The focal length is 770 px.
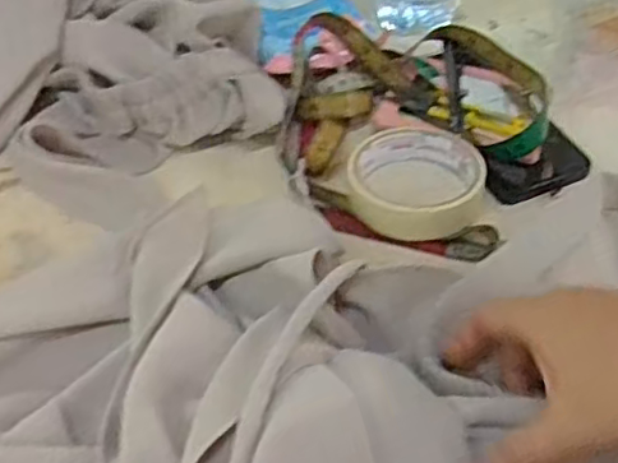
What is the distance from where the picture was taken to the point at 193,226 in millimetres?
451

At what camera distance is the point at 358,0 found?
2.260 feet

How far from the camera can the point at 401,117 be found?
549 millimetres

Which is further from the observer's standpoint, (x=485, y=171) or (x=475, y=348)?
(x=485, y=171)

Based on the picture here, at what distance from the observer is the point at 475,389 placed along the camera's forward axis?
1.197 feet

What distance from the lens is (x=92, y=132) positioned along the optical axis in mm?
563

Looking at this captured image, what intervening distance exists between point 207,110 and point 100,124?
0.083 metres

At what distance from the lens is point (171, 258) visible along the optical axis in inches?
17.17

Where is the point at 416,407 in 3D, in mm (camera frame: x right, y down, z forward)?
(47, 76, 336)

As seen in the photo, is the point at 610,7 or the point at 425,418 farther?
the point at 610,7

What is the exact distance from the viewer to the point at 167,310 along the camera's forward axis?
39.7 centimetres

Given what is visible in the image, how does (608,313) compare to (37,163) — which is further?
(37,163)

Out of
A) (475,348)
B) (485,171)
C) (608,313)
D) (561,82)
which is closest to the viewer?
(608,313)

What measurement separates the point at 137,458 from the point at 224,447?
0.037m

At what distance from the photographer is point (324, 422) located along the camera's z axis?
323mm

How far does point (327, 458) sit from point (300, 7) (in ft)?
1.384

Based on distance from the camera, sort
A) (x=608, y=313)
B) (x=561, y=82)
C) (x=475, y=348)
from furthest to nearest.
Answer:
(x=561, y=82), (x=475, y=348), (x=608, y=313)

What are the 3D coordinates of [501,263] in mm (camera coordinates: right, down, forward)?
(104, 18, 408)

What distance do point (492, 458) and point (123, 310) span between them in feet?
0.666

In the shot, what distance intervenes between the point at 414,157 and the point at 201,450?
0.275 m

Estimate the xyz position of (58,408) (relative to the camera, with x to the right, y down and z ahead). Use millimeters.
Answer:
(-109, 78, 367)

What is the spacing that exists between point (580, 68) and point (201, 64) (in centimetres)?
27.9

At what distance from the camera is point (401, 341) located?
1.308 feet
